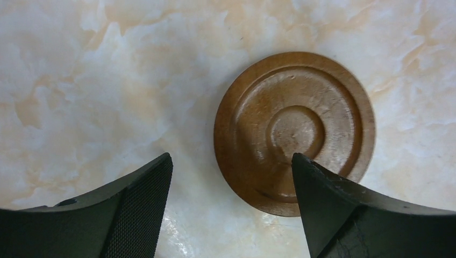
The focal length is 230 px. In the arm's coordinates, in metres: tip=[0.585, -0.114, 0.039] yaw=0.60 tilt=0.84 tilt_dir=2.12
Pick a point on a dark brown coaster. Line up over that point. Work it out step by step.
Dark brown coaster: pixel (295, 108)
Where the gripper would land: (231, 157)
Gap right in the picture: about 0.043 m
Gap up in the picture: about 0.032 m
Picture right, in the arm's axes = (cos(yaw), sin(yaw)) = (cos(0.60), sin(0.60)) = (0.825, 0.565)
Picture up, in the arm's axes = (-sin(yaw), cos(yaw)) = (-0.565, 0.825)
Move = gap right * picture right + gap up * picture up = 0.043 * (0.825, 0.565) + 0.032 * (-0.565, 0.825) = (0.017, 0.051) m
Target = tip + move = (0.585, -0.114) + (0.017, 0.051) = (0.602, -0.063) m
Distance to move = sqrt(0.017^2 + 0.051^2) = 0.054 m
Lined up before moving (within 0.02 m)? 0.054 >= 0.02, so no
